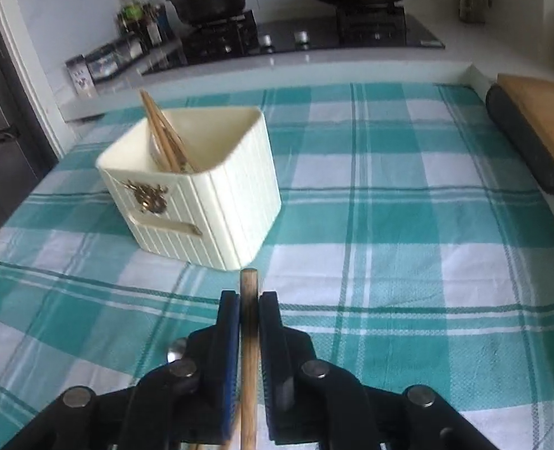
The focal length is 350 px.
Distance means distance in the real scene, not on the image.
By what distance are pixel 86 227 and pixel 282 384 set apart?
0.471m

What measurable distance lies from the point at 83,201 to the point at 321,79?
503 mm

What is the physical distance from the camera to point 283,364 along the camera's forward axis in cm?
7.8

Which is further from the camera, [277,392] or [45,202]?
[45,202]

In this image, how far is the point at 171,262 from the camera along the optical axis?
1.245 ft

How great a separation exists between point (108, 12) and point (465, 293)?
1.273 meters

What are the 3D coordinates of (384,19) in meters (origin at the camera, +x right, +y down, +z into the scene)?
(0.284, -0.511, 0.726)

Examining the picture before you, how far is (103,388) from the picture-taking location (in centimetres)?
26.8

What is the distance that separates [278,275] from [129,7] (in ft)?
3.705

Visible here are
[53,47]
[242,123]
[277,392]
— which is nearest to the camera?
[277,392]

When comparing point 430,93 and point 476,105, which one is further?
point 430,93

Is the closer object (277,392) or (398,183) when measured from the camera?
(277,392)

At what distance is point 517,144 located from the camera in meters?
0.389

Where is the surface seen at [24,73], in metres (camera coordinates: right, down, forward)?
(-0.647, -0.390, 0.648)

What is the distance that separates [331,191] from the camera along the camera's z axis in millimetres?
425

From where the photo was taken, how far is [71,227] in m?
0.456

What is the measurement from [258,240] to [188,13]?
30.61 inches

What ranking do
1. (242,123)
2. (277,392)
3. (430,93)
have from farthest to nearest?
(430,93)
(242,123)
(277,392)

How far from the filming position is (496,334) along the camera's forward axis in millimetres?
250

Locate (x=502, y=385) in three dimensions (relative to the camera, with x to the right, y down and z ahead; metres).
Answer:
(0.188, 0.132, 0.216)

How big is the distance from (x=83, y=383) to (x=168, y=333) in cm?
10.4

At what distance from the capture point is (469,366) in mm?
237

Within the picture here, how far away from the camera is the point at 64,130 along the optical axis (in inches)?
32.18
